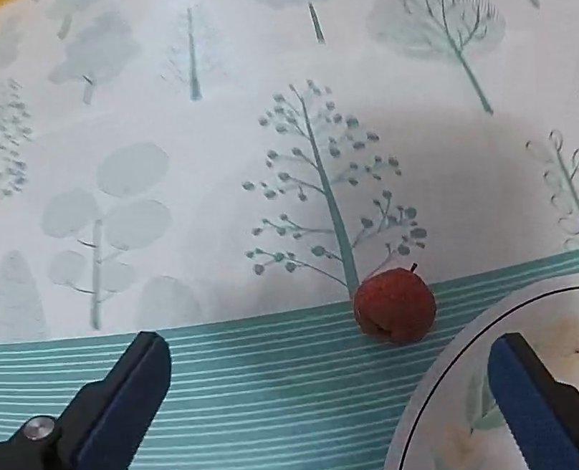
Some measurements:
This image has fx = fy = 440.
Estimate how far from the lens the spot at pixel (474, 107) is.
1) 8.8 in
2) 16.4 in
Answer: 1
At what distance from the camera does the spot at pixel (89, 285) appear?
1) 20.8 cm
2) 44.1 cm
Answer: 1
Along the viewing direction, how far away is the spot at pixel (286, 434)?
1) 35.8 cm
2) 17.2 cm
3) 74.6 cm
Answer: 2
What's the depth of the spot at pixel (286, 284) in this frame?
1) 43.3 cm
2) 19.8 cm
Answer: 2
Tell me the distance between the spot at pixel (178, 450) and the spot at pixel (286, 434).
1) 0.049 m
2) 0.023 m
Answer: 1
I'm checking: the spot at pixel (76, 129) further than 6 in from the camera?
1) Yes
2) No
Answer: 1
